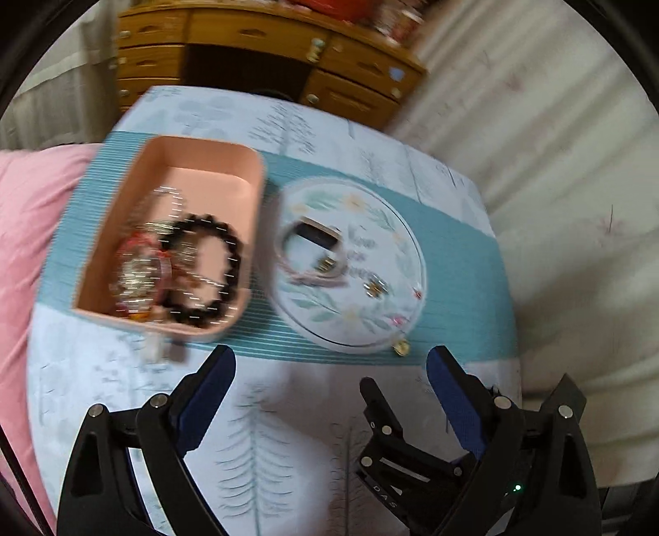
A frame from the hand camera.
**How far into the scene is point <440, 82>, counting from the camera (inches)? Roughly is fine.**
22 in

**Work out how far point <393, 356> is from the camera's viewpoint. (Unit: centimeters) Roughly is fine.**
24 cm

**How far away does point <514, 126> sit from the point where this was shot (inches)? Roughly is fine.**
15 in

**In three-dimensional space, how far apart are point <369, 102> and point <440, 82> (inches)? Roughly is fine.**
11 in

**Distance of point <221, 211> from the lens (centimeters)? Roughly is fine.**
22 cm

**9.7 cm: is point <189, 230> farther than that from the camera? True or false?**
true

